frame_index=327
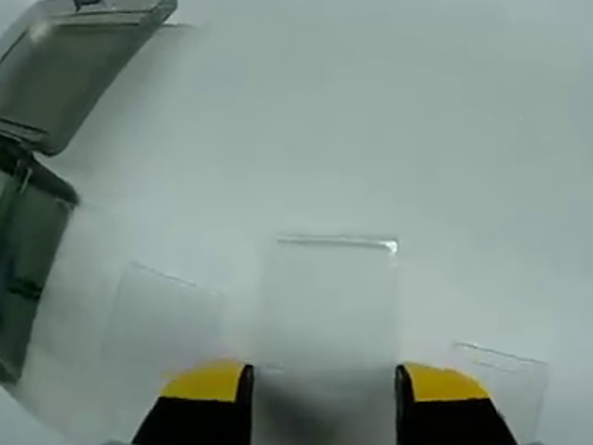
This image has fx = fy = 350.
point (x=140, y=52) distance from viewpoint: 7 in
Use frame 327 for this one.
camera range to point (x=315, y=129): 6 in
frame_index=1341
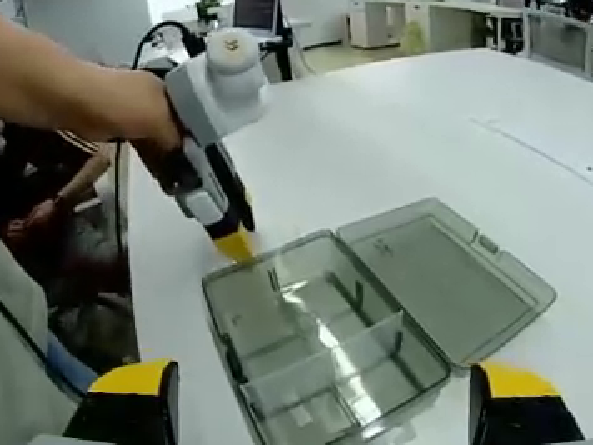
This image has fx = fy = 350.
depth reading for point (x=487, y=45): 143 in
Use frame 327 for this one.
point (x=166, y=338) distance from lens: 5 in
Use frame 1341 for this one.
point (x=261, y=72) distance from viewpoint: 9 in
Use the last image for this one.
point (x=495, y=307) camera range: 9 in
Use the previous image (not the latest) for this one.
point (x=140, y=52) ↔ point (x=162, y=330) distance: 7 in
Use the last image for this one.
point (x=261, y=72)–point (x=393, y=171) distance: 10 in
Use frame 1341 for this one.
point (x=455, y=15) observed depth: 130 in
